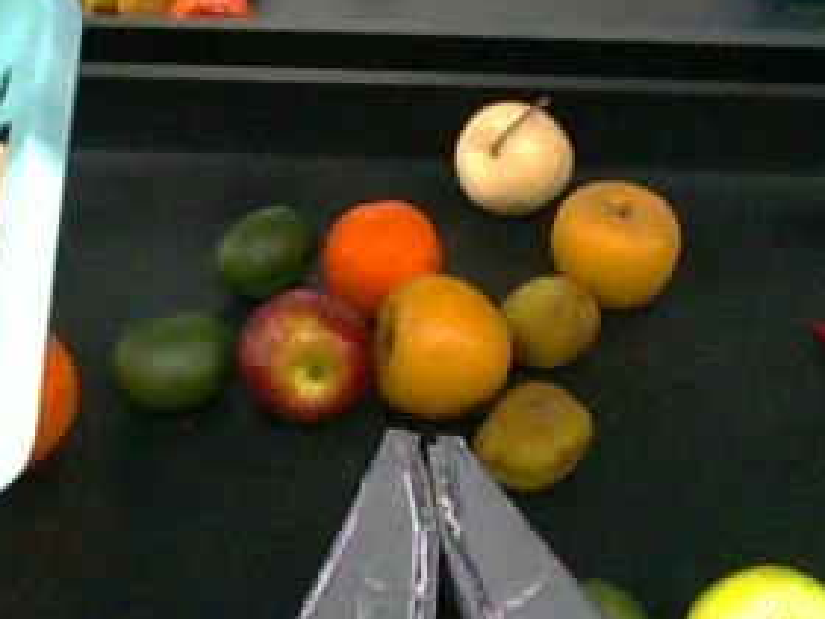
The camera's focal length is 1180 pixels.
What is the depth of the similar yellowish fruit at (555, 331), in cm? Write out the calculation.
Actual span ≈ 5.8 cm
Opposite edges: (542, 279), (564, 365)
Span in the image = √((564 − 542)² + (365 − 279)²) = 89 px
Distance from the camera = focal length × actual span ÷ span in the image = 1180 × 5.8 ÷ 89 = 76.9 cm
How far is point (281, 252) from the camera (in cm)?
83.5
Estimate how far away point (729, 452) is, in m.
0.706
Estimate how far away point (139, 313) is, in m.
0.826
